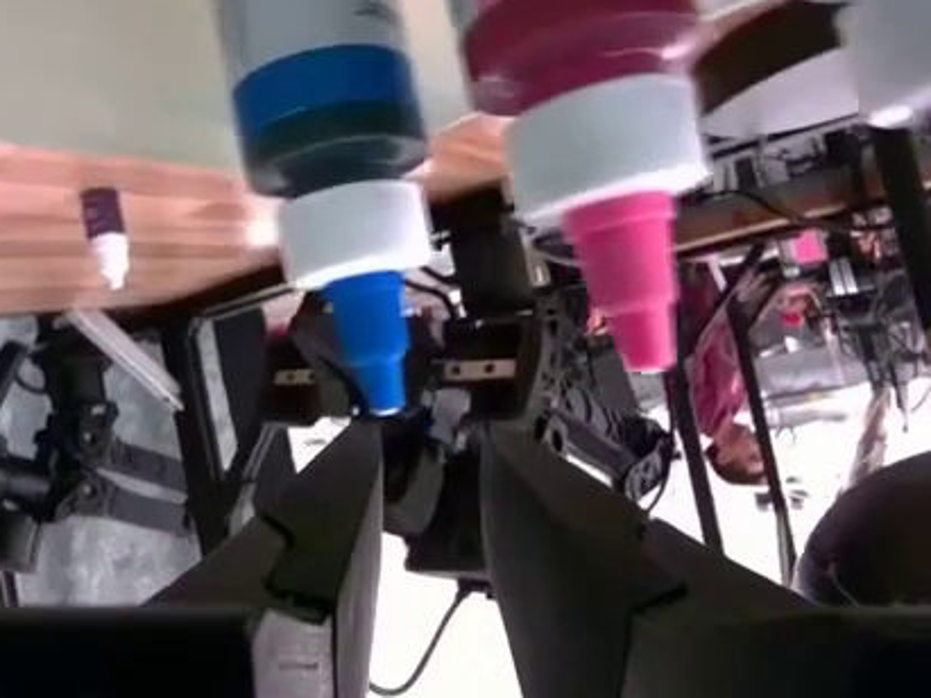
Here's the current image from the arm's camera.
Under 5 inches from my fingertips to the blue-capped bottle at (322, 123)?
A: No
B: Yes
B
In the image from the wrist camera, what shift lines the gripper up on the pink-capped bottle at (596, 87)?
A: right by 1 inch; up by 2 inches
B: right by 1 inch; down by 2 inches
A
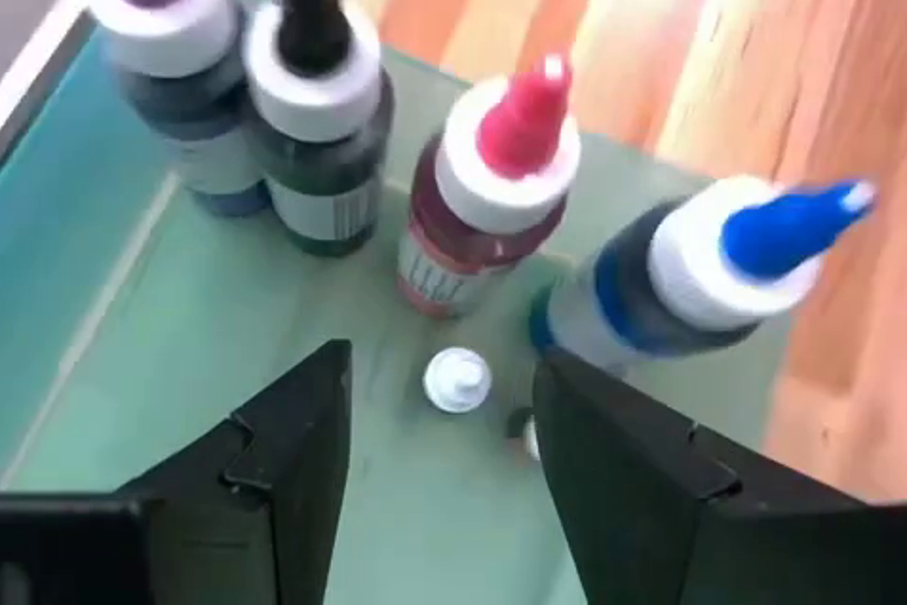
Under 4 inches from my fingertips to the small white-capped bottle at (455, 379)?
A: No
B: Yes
B
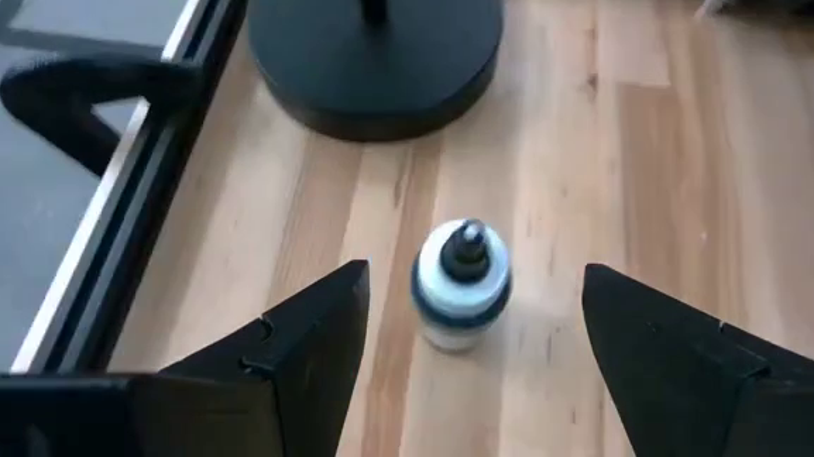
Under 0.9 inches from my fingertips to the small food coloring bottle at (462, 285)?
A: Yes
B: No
B
